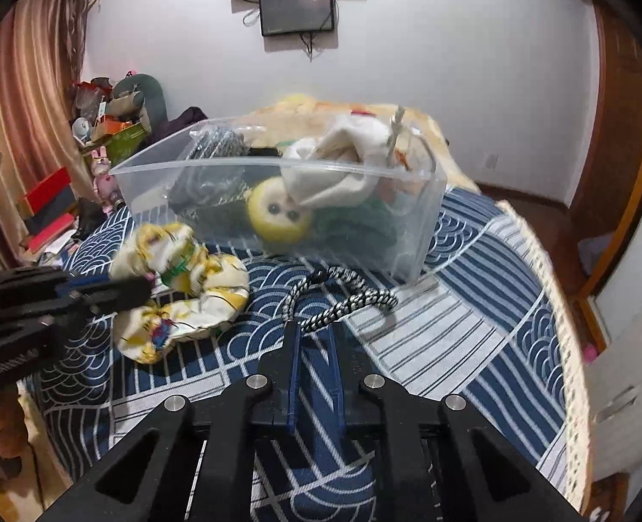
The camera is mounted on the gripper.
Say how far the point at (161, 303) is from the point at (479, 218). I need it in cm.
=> 27 cm
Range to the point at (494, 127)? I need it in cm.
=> 125 cm
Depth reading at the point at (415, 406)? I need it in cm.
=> 7 cm
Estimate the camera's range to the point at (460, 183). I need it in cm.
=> 45 cm
